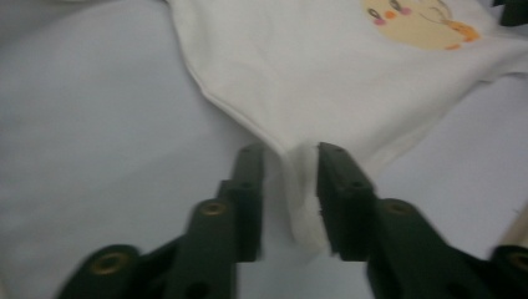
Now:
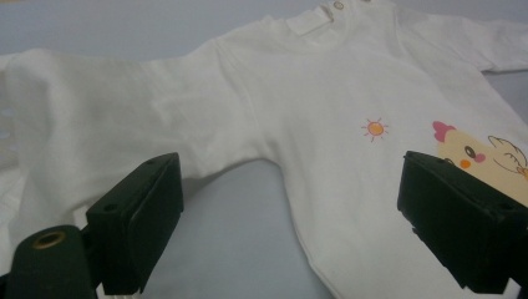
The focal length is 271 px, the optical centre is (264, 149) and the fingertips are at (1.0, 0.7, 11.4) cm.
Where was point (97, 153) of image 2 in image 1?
out of view
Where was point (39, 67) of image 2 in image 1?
out of view
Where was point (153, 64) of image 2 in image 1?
out of view
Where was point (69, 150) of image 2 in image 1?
out of view
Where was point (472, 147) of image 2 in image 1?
[398, 1]
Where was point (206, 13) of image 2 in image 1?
out of view
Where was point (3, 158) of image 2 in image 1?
out of view
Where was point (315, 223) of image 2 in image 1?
[211, 52]
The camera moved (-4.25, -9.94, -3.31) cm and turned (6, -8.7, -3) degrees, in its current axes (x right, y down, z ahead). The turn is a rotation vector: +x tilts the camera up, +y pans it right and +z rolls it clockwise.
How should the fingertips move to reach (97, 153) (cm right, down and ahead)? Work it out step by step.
In image 1: out of view, so can't triangulate
Estimated depth ≈ 13.1 cm
Right of the camera = (x − centre x) × depth / focal length = (97 − 264) × 13.1 / 271 = -8.1 cm
Down from the camera = (y − centre y) × depth / focal length = (153 − 149) × 13.1 / 271 = 0.2 cm
From the fingertips = (right, down, depth) − fingertips = (-8.1, 0.2, 13.1) − (1.0, 0.7, 11.4) = (-9.1, -0.5, 1.7) cm
Between the fingers? no
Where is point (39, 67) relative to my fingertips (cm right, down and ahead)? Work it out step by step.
In image 1: out of view, so can't triangulate
Estimated depth ≈ 14.6 cm
Right of the camera ≈ -12.3 cm
Down from the camera ≈ -4.5 cm
From the fingertips = (right, down, depth) − fingertips = (-12.3, -4.5, 14.6) − (1.0, 0.7, 11.4) = (-13.3, -5.2, 3.2) cm
Between the fingers? no
